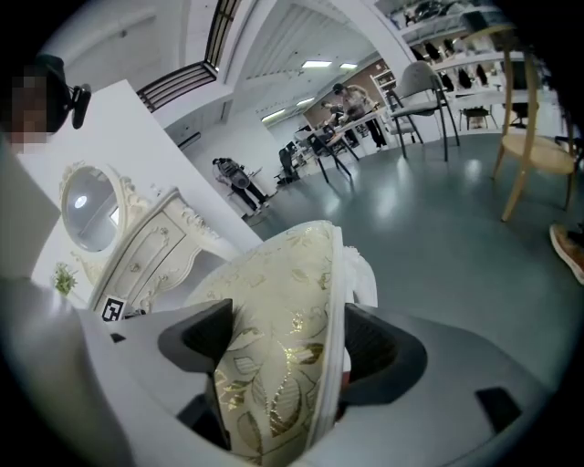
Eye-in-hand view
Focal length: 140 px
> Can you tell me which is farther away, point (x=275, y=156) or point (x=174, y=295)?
Point (x=275, y=156).
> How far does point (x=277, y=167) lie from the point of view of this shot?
412.9 cm.
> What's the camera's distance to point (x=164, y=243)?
35.6 cm.
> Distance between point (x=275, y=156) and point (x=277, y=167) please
38.9 cm.
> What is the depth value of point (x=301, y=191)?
226.1 cm.
